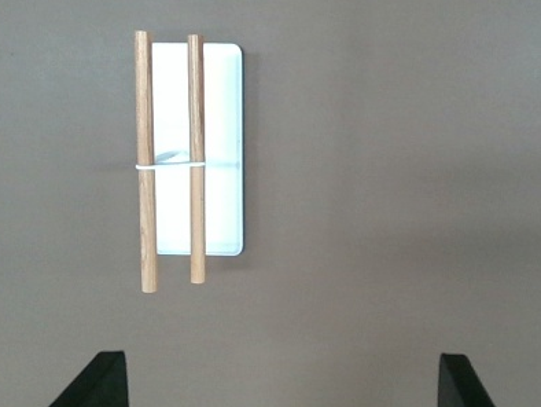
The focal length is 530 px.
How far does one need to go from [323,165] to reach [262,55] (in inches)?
5.61

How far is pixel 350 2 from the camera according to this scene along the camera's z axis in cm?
57.9

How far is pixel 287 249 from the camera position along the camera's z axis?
638 millimetres

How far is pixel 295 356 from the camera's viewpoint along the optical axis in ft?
2.175

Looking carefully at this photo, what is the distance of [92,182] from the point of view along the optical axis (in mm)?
644

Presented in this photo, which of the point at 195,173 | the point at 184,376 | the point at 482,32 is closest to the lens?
the point at 195,173

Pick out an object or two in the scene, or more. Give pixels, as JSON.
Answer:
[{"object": "rack", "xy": [190, 161]}]

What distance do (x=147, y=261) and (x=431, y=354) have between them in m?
0.364

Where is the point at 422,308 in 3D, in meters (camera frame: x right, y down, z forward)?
(0.185, 0.128, 0.638)

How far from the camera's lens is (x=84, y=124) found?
2.073 ft

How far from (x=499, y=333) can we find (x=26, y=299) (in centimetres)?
58.0

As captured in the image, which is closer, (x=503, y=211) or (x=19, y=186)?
(x=503, y=211)

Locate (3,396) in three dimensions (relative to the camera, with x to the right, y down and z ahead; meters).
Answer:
(-0.334, 0.242, 0.705)

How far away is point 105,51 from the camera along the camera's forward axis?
61.4 cm

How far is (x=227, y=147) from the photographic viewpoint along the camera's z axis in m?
0.615

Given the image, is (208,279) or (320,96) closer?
(320,96)

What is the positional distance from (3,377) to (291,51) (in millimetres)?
537

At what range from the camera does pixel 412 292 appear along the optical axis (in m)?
0.635
